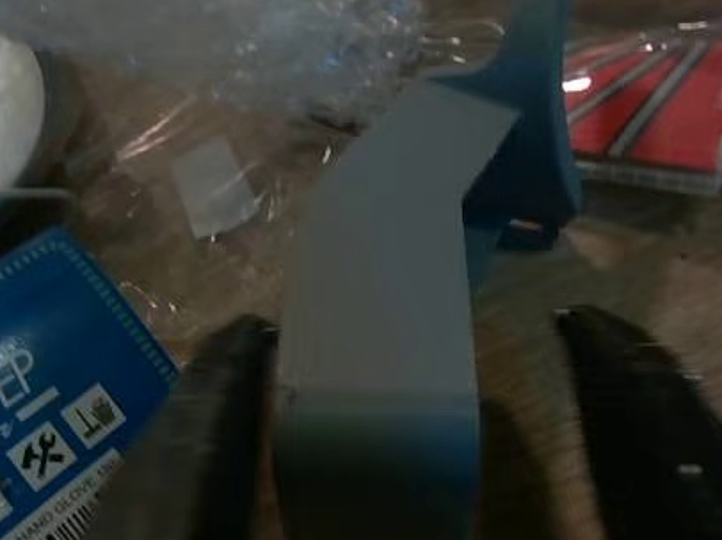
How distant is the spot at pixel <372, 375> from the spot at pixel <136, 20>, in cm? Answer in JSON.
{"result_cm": 8.9}
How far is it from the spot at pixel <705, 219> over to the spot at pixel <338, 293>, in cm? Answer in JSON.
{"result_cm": 9.6}
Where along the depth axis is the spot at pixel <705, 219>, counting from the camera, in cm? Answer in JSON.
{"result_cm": 15.8}
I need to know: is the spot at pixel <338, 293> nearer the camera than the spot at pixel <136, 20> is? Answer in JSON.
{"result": true}
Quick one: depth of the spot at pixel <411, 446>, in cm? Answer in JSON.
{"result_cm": 9.1}
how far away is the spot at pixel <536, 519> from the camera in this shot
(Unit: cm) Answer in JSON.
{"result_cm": 12.8}
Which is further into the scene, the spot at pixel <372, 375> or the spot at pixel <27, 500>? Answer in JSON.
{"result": "spot at pixel <27, 500>"}
